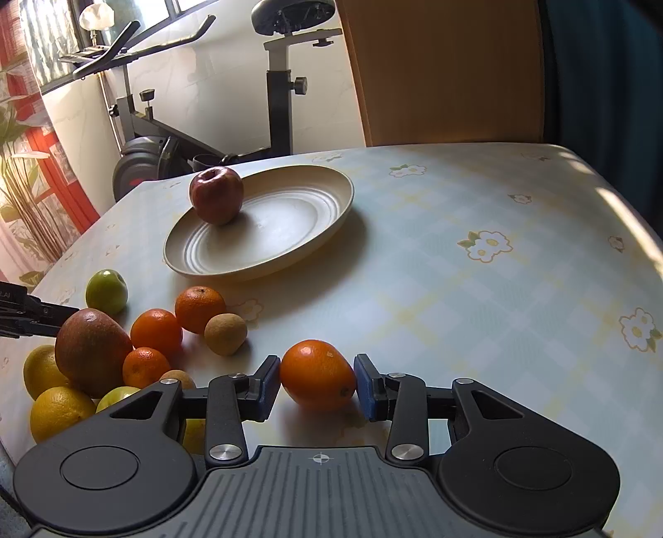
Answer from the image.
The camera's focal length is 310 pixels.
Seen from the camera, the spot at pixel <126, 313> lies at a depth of 262 millimetres.
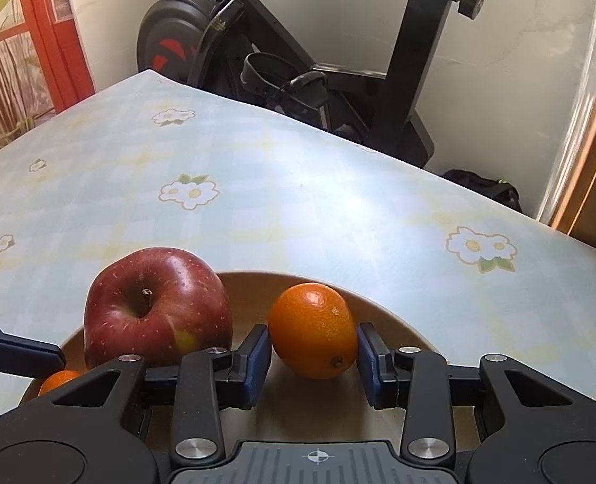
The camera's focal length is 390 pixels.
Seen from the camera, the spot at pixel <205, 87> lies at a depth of 871 millimetres.
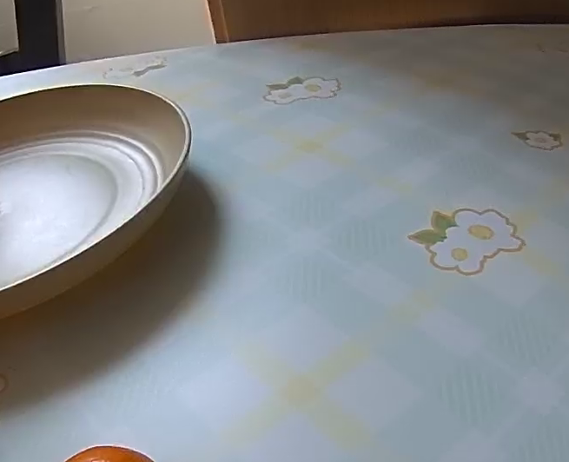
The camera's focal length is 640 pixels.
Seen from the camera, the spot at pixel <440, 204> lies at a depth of 270 millimetres.
